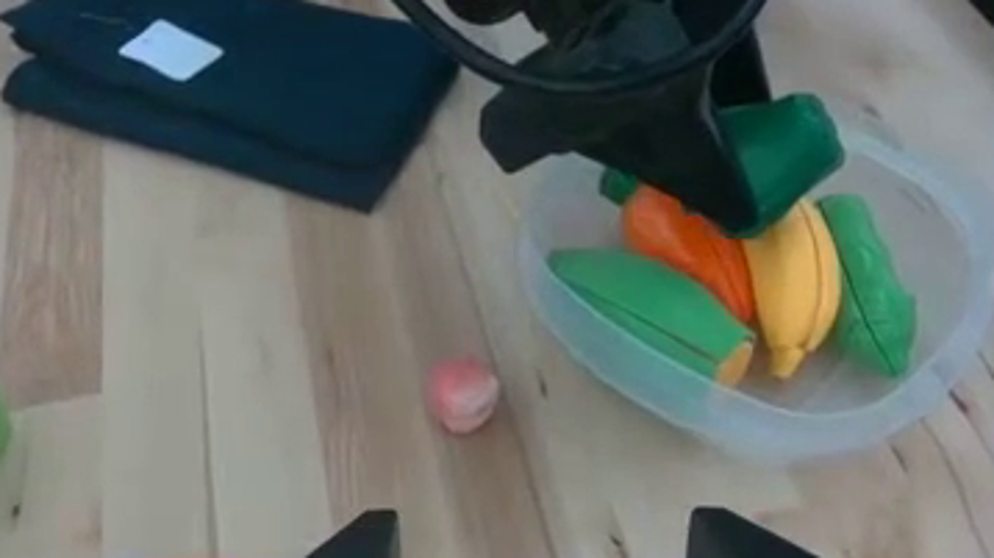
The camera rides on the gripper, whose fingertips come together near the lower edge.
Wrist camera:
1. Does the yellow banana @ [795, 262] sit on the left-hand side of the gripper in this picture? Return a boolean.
false
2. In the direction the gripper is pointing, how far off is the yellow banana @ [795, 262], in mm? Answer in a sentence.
Measured along the approach axis, the fingertips are short of the yellow banana @ [795, 262] by 254mm.
